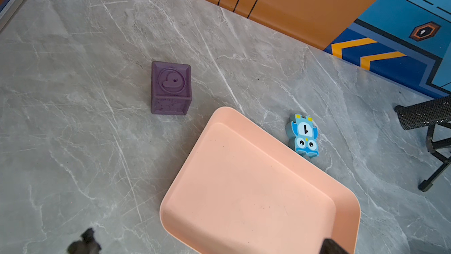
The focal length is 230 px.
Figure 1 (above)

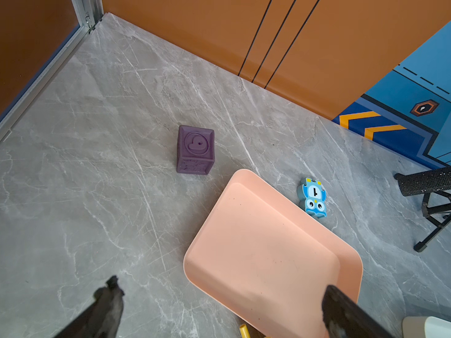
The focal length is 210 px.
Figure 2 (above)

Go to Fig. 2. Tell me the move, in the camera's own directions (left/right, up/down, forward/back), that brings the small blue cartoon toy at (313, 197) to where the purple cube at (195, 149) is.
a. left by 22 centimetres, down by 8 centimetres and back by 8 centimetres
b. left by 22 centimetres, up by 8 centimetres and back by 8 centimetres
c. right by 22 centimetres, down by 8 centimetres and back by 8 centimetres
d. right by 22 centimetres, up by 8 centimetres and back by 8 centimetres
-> b
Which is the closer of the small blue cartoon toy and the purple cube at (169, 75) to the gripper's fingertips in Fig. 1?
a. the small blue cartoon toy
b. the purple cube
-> b
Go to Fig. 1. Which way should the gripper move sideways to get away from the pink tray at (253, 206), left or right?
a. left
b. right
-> a
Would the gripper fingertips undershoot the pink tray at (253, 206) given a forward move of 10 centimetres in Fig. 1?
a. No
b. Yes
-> b
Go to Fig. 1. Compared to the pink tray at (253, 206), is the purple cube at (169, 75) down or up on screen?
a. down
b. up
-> b
